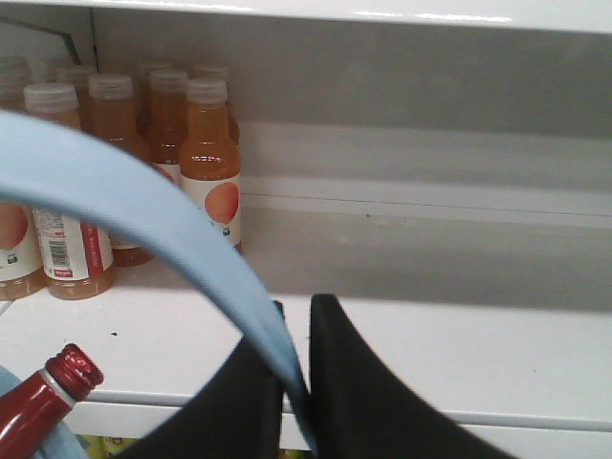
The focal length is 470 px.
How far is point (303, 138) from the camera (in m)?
0.644
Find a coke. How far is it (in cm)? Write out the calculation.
Location: (38, 406)
Edges: (20, 384), (59, 422)
Size in pixels = √((59 − 20)² + (422 − 384)²) = 54 px
True size ≈ 2.6 cm
Distance = focal length × true size ÷ size in pixels = 470 × 2.6 ÷ 54 = 22.6 cm
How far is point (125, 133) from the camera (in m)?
0.449
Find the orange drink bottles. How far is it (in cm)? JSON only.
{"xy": [208, 163], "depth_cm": 45.7}
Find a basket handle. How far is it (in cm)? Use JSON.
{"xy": [144, 205], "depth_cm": 7.7}
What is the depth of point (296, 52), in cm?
57.7
